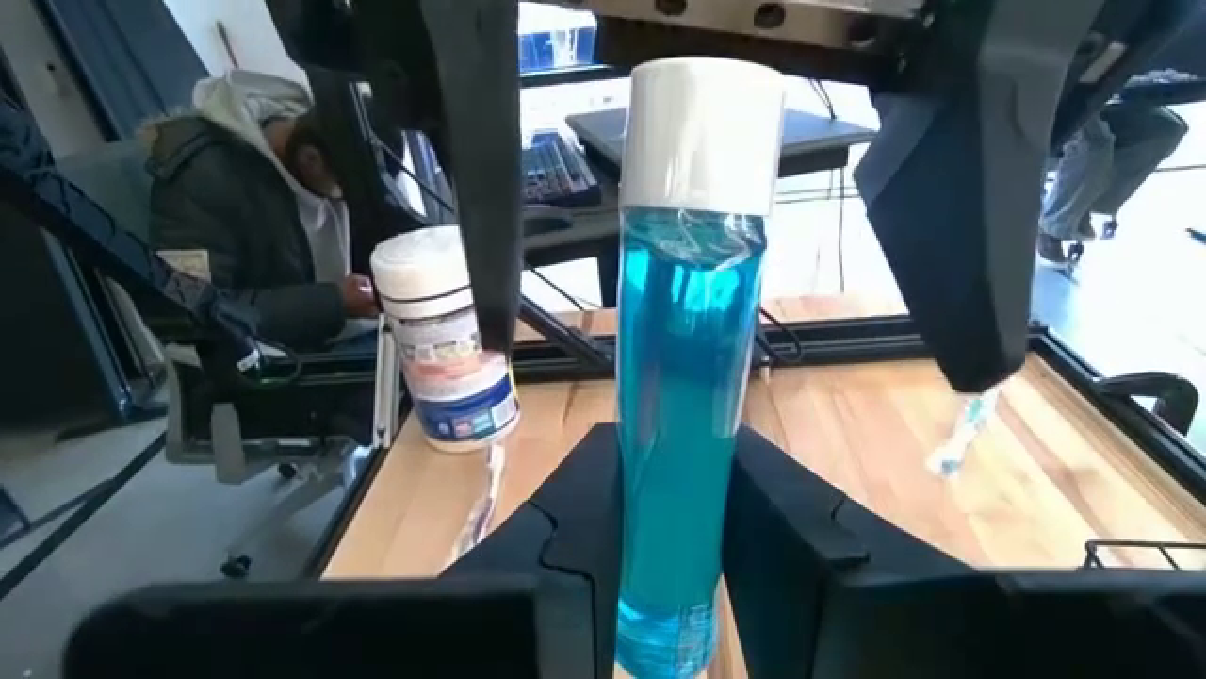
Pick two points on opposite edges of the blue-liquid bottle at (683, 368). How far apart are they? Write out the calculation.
True size ≈ 1.9 cm
Edges: (617, 361), (746, 375)
Apparent size = √((746 − 617)² + (375 − 361)²) = 130 px
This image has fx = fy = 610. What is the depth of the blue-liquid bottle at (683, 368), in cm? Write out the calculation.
Distance = focal length × true size ÷ apparent size = 610 × 1.9 ÷ 130 = 8.9 cm
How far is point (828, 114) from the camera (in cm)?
120.4
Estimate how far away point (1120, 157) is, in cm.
249.5
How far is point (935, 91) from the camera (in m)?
0.106
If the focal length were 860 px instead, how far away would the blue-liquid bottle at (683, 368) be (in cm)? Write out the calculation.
Distance = focal length × true size ÷ apparent size = 860 × 1.9 ÷ 130 = 12.6 cm
